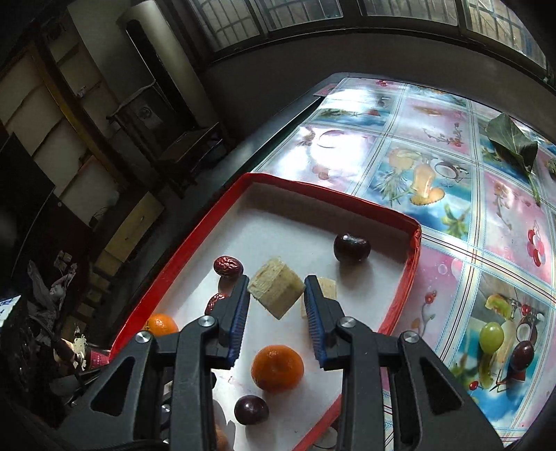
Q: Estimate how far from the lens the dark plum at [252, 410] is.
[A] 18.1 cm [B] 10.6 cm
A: B
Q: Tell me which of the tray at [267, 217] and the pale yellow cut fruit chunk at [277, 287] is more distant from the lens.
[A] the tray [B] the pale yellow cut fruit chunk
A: A
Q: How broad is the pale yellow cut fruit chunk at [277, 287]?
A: 2.7 cm.
